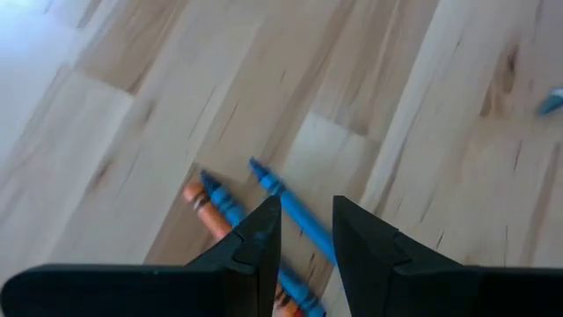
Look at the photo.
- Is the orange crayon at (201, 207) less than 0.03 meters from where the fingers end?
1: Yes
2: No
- 2
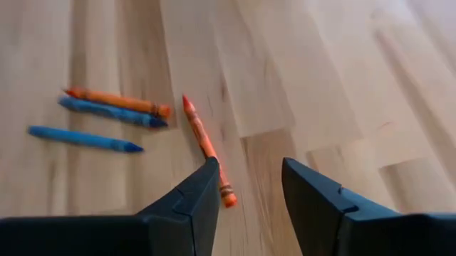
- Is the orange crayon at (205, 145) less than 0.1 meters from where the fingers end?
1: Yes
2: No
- 1
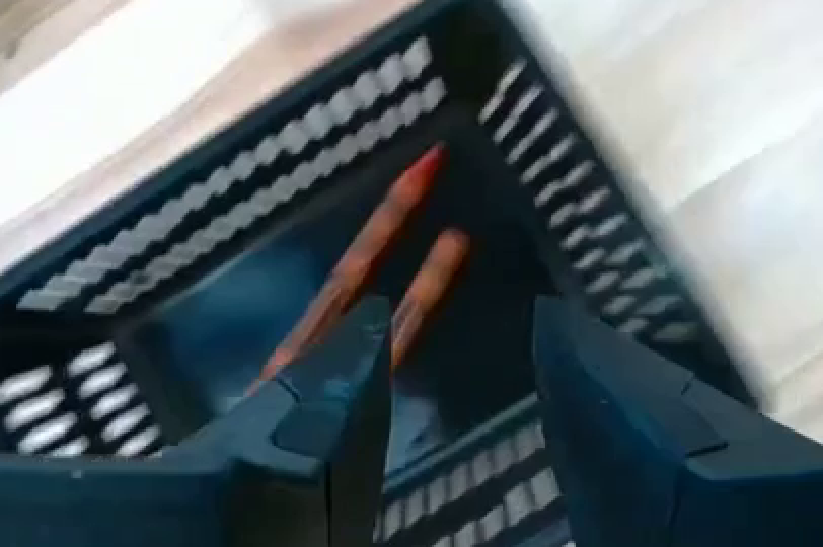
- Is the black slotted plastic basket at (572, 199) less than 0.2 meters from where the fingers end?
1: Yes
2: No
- 1
